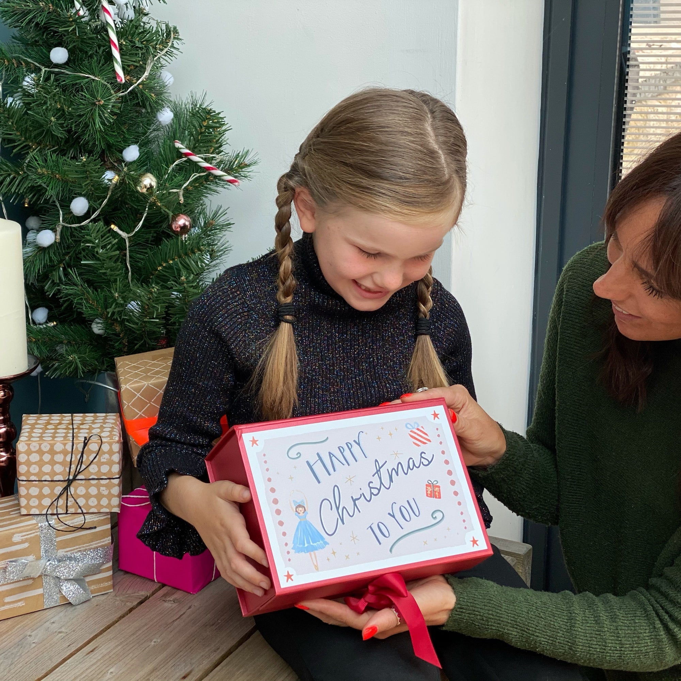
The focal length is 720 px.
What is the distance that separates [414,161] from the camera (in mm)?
868

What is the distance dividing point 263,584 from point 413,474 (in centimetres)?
19

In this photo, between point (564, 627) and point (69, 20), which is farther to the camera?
point (69, 20)

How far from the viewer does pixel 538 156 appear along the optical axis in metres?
1.50

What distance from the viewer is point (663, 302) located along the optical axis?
32.3 inches

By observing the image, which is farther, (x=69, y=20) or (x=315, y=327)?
(x=69, y=20)

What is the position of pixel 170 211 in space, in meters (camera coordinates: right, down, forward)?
(-0.31, -0.24, 1.33)

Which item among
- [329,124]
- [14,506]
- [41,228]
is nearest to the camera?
[329,124]

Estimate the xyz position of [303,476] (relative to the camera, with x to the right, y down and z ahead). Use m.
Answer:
(-0.04, 0.14, 0.74)

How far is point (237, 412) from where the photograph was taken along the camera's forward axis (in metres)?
1.02

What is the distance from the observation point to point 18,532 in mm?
1042

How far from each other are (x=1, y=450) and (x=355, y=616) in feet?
2.31

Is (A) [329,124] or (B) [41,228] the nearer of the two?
(A) [329,124]

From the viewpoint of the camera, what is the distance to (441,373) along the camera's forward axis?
105 centimetres

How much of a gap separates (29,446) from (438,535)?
0.64 m

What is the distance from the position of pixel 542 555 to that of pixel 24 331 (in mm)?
1208

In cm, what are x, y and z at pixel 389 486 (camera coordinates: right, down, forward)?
(5, 16, 77)

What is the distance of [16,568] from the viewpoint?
1031 mm

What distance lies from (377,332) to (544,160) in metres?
0.67

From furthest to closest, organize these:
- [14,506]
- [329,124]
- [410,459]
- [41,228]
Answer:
1. [41,228]
2. [14,506]
3. [329,124]
4. [410,459]

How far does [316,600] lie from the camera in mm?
792

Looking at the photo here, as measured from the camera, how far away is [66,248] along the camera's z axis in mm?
1340

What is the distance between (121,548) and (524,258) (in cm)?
98
